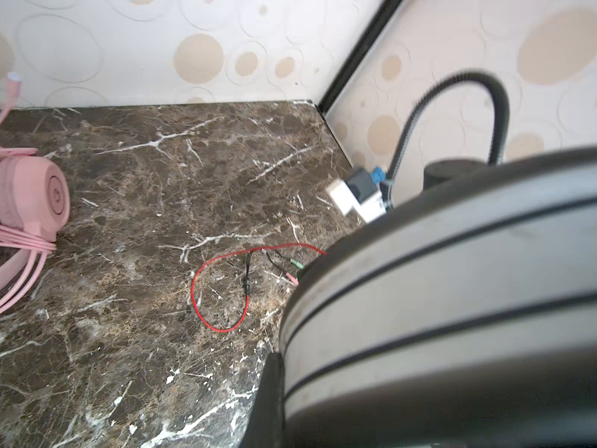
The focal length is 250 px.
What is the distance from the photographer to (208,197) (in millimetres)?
506

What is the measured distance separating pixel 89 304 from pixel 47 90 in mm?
356

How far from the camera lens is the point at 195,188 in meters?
0.50

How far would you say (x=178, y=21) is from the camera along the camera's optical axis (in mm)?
433

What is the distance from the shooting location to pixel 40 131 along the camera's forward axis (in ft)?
1.35

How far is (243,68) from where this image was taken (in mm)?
583

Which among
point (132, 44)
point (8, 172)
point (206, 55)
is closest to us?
point (8, 172)

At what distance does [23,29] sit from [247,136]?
0.39 meters

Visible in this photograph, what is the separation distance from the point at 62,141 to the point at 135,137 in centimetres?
11.2

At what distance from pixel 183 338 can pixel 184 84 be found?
1.591 feet

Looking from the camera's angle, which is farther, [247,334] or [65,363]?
[247,334]

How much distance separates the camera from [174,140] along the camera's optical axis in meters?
0.52

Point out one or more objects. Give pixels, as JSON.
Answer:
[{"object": "plugs", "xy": [292, 279]}]

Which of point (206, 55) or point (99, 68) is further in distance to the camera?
point (206, 55)

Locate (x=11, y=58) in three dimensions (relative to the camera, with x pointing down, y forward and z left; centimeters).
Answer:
(-23.2, 35.8, 43.0)

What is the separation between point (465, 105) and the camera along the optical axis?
574mm

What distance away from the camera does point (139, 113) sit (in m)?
0.51

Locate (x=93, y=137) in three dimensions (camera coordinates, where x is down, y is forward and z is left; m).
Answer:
(-0.148, 0.446, 0.377)
